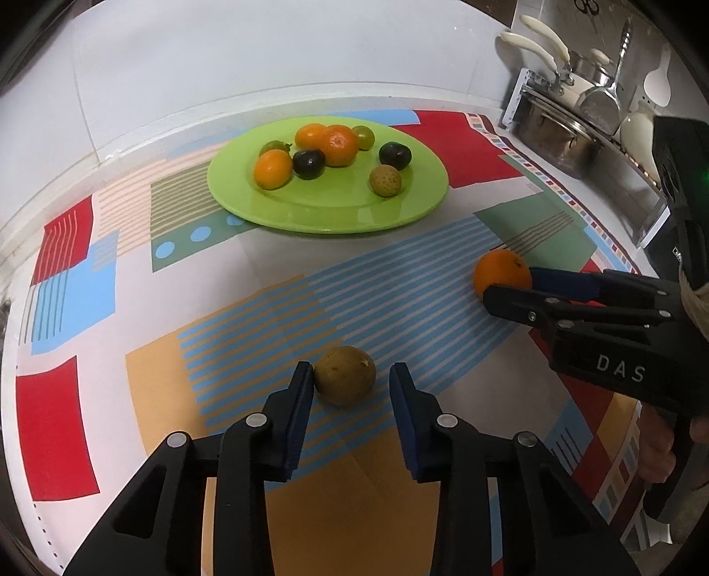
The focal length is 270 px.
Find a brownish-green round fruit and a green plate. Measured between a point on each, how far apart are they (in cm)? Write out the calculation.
Brownish-green round fruit: pixel (344, 375), depth ~ 10.9 cm
Green plate: pixel (333, 208), depth ~ 19.3 cm
Offset across the image ~ 9.9 cm
Depth offset = 19.3 - 10.9 = 8.4 cm
Total distance = sqrt(offset across the image**2 + depth offset**2) = sqrt(9.9**2 + 8.4**2) = 13.0 cm
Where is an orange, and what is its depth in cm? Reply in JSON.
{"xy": [502, 274], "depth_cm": 14.5}
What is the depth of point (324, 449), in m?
0.112
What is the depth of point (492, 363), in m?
0.144
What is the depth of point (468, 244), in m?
0.198
